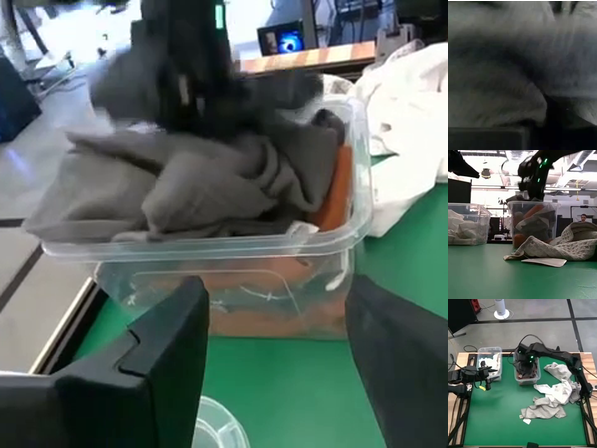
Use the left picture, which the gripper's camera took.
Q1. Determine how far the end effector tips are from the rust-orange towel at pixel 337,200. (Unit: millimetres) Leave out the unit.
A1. 203

